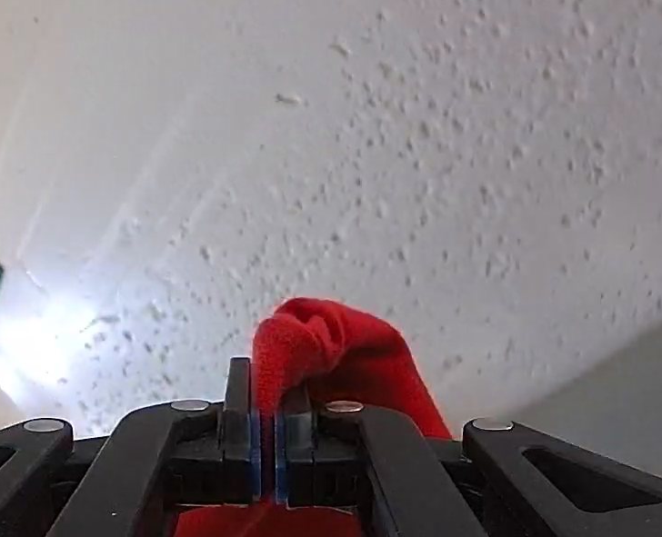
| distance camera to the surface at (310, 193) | 1.005 m |
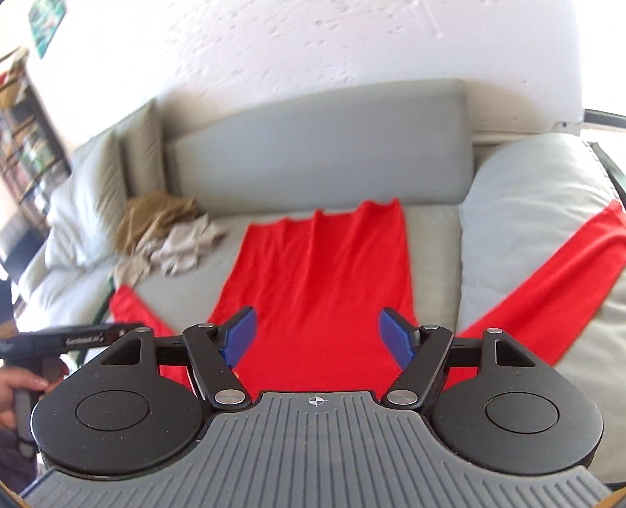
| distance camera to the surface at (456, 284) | 0.444 m |
